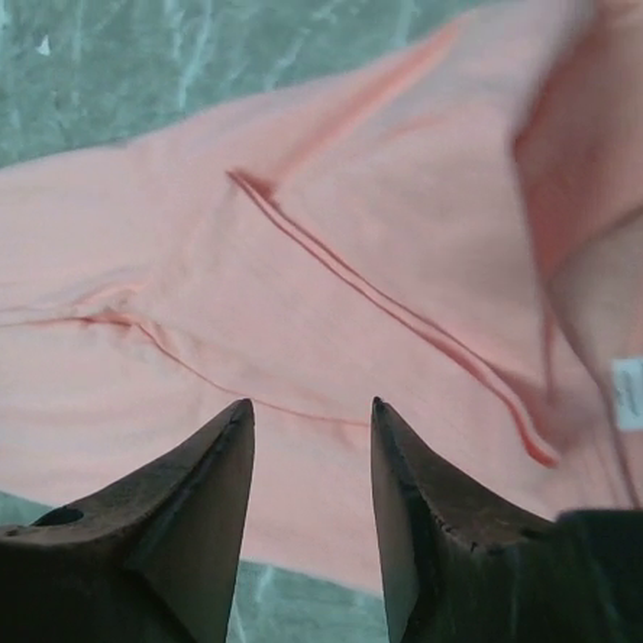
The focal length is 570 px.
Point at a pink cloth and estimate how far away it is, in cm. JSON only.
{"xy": [487, 213], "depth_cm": 17.7}
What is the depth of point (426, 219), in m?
0.191
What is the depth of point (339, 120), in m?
0.222
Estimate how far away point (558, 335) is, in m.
0.208
